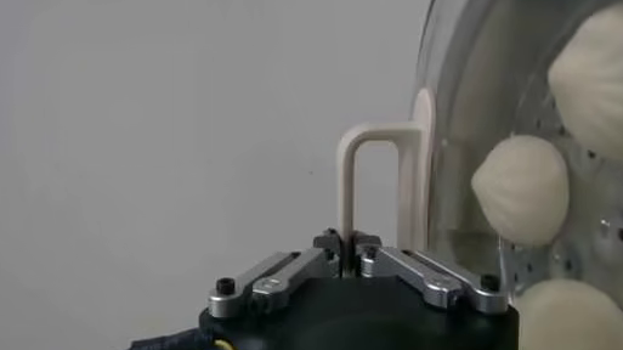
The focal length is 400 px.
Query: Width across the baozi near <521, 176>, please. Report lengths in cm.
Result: roughly 6.0 centimetres
